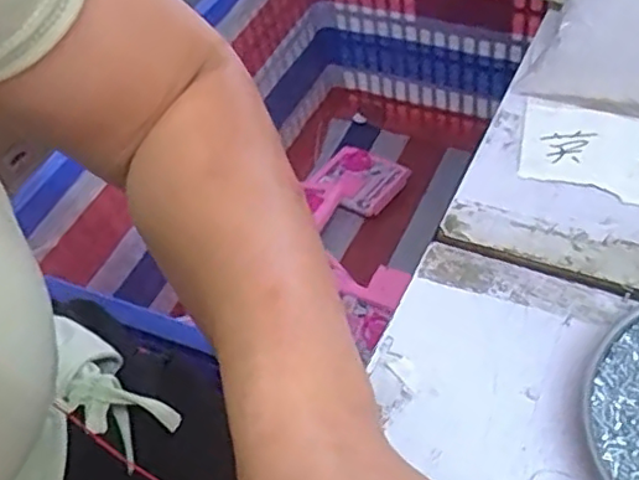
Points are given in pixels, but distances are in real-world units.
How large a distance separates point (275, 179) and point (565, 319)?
0.16m

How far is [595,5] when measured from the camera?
0.41m

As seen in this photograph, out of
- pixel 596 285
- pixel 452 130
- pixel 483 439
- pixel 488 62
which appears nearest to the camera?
pixel 483 439

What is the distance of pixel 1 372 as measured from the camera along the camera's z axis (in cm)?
24.2

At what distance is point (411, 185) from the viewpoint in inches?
56.28

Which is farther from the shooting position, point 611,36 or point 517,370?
point 611,36

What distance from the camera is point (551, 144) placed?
41.9cm

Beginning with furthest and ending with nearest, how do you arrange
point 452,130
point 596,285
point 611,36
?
point 452,130 > point 611,36 > point 596,285

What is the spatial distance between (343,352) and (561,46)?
27.3 centimetres

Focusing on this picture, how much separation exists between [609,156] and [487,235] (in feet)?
0.32

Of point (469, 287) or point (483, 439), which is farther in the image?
point (469, 287)

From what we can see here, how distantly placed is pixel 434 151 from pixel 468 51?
222 millimetres

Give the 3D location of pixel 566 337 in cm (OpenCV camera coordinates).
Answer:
(12.7, 5.0, 34.1)

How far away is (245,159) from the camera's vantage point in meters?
0.33

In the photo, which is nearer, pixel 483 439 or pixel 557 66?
pixel 483 439

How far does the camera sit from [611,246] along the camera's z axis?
1.188 ft

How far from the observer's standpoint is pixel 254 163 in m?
0.33

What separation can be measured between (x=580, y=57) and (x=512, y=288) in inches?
6.36

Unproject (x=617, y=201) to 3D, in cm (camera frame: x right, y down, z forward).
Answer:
(17.0, -2.2, 38.2)

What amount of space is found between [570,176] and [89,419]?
0.30 meters

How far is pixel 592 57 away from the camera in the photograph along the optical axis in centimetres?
41.9

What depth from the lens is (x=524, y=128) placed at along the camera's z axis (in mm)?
430

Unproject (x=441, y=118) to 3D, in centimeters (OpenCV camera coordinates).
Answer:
(24.2, -23.8, 136.3)
